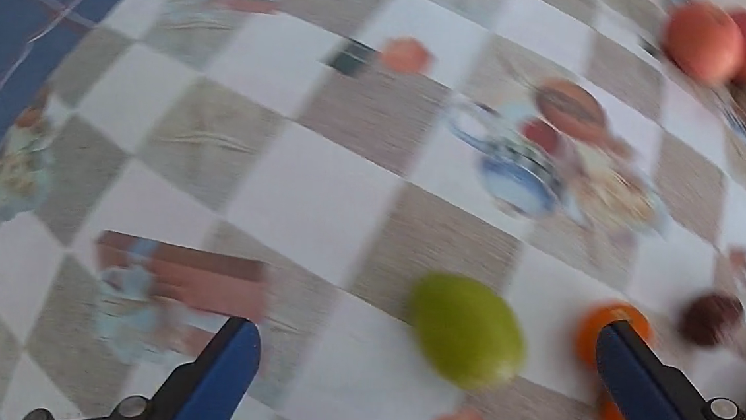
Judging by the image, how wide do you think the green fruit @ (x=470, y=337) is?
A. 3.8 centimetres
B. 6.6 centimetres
A
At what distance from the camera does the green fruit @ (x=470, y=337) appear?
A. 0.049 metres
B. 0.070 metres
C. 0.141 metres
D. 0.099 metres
C
